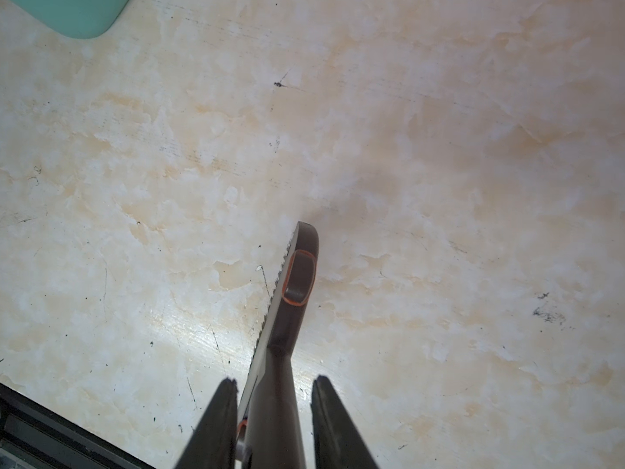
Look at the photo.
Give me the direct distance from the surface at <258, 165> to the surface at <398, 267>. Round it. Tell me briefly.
Roughly 0.17m.
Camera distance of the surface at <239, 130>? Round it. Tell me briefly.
0.30m from the camera.
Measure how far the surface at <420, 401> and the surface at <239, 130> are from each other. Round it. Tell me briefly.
0.31m
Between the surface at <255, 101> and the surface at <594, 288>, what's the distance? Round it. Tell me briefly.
It's about 0.36m.
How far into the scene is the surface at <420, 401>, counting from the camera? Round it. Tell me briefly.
Somewhere near 0.30m.
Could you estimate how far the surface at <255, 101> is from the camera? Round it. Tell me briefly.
It's 0.30m away.
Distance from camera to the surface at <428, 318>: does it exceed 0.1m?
yes
